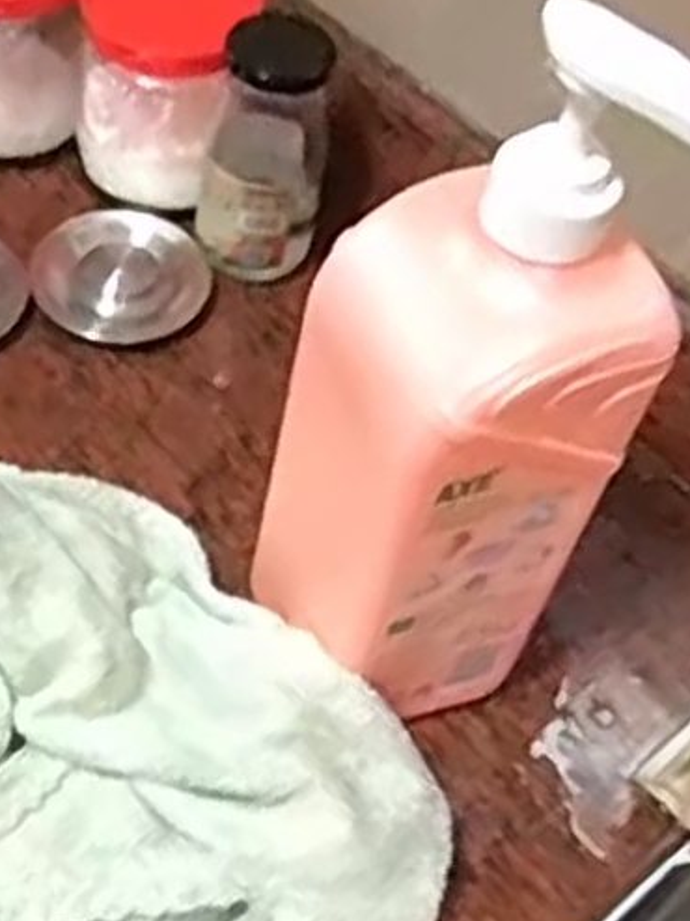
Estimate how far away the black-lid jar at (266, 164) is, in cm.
65.6
